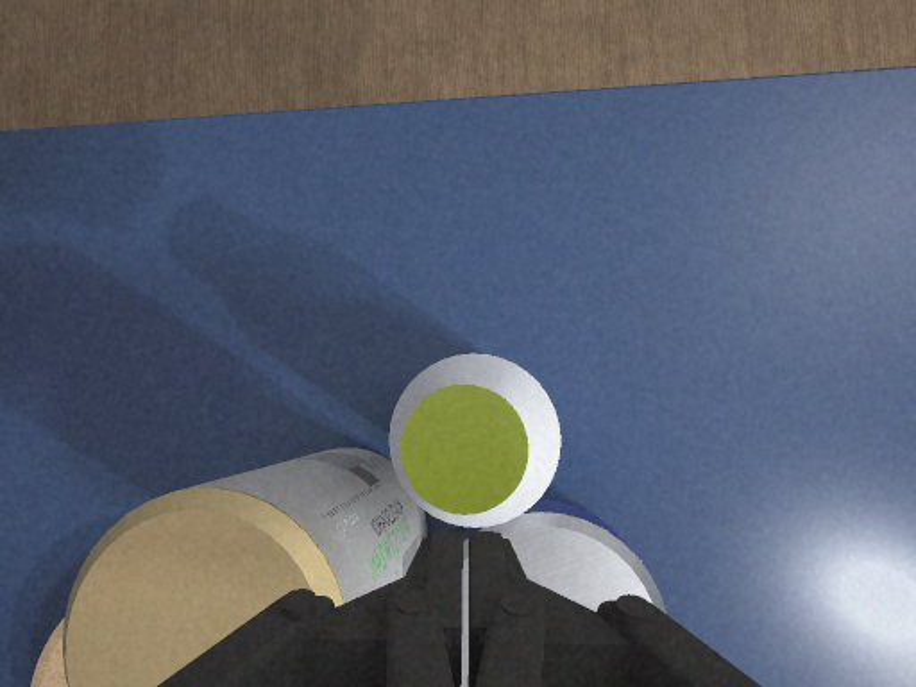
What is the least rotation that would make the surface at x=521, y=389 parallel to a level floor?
About 62°.
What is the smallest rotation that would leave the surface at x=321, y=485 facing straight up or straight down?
About 90°.
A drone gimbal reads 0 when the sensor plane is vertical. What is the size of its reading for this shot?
About 82°.
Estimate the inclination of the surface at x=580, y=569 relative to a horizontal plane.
About 0°.
